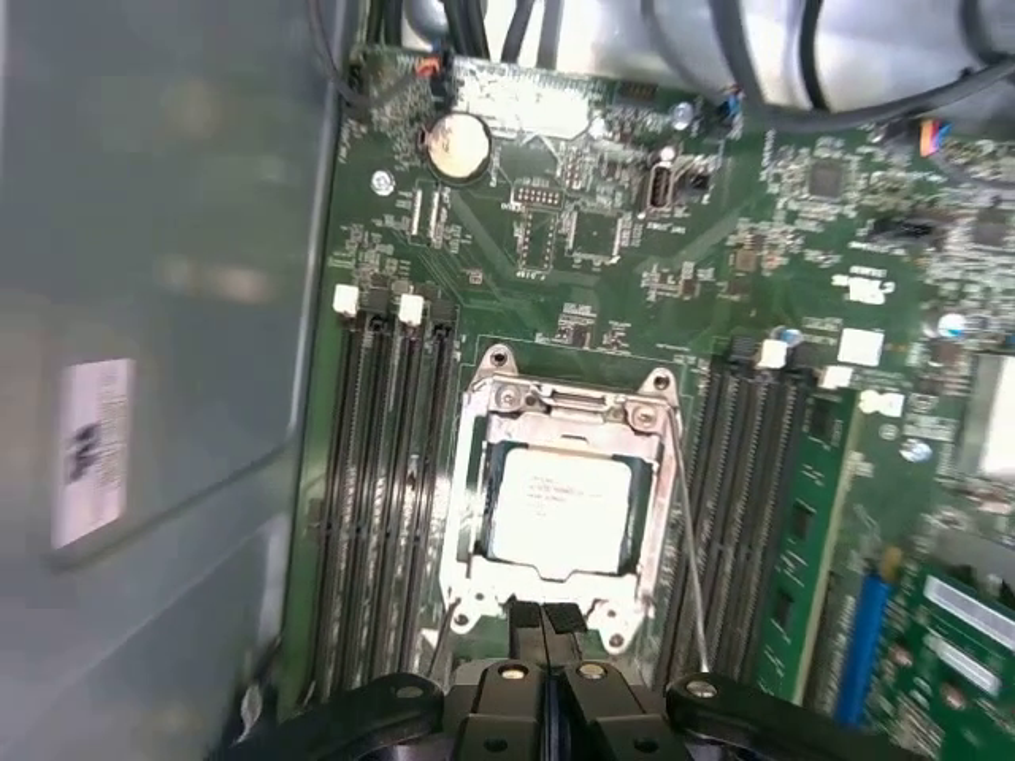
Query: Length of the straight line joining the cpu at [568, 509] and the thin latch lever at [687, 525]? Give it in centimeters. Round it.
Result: 4
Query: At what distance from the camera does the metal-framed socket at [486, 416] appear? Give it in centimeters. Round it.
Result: 22
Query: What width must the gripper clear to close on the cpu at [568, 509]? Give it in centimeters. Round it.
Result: 5
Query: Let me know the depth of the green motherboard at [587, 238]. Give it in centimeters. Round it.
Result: 21
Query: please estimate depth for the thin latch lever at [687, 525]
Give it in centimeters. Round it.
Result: 22
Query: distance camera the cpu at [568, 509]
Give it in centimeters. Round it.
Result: 21
